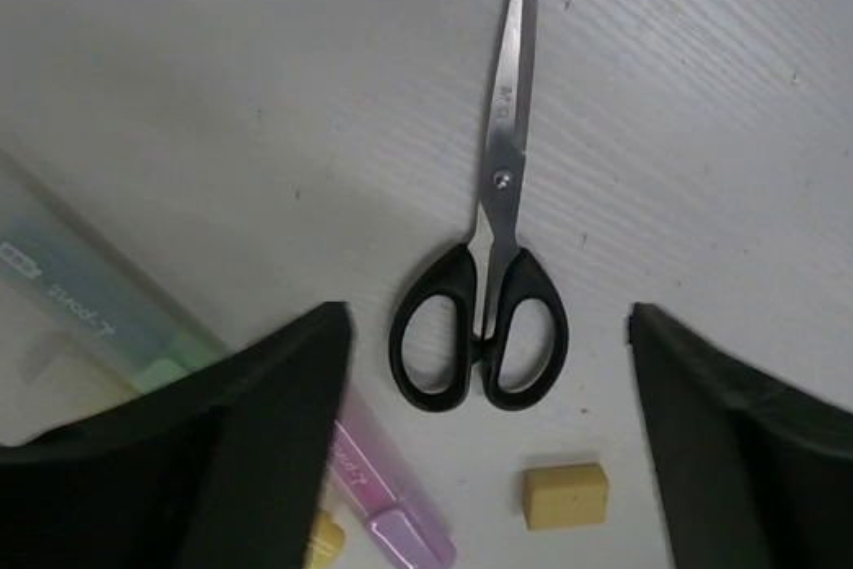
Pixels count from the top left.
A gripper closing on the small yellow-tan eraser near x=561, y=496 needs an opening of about 3.4 cm.
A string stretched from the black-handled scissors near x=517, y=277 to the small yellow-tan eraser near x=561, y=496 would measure 9.6 cm.
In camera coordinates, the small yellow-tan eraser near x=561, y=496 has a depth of 25.2 cm.
